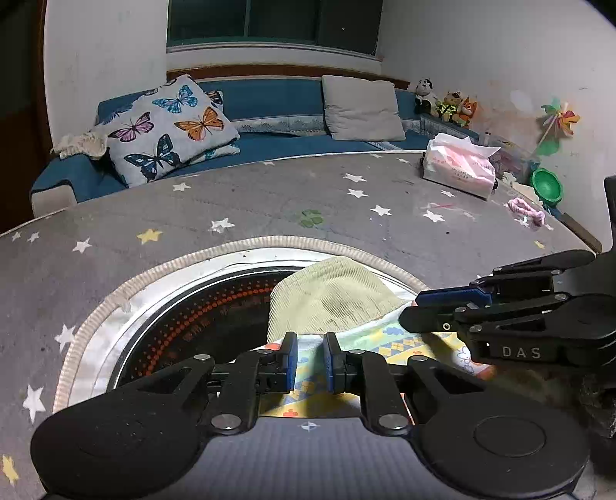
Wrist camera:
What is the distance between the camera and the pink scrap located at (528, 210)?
406 mm
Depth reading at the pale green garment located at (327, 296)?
208 mm
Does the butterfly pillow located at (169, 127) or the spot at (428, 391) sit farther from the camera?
The butterfly pillow located at (169, 127)
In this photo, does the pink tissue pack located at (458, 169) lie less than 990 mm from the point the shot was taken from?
Yes
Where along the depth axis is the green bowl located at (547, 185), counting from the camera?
1347 mm
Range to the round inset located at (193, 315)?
194 mm
